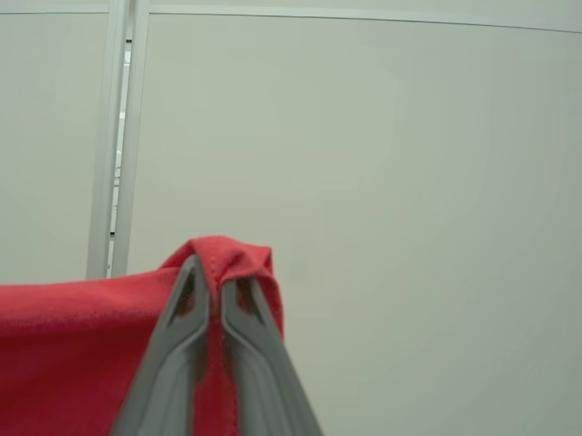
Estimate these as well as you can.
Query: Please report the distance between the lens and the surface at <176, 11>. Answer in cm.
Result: 77.0 cm
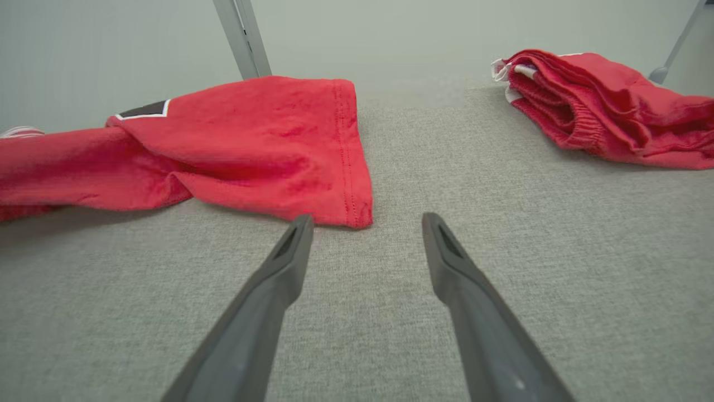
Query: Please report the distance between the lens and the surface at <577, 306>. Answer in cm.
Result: 13.0 cm
